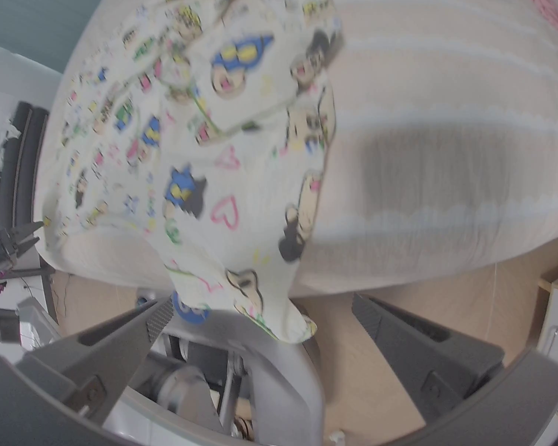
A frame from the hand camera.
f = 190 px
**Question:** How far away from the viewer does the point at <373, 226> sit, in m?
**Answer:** Around 0.127 metres.

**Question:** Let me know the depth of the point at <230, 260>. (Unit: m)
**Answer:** 0.146 metres.

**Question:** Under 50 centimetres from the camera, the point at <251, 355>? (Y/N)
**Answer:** Y

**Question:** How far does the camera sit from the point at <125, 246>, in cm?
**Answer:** 18.4 centimetres or so.

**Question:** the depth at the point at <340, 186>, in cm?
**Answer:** I'd say 13.1 centimetres.

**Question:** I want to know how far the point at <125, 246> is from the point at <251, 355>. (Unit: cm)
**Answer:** Looks like 31.3 centimetres.

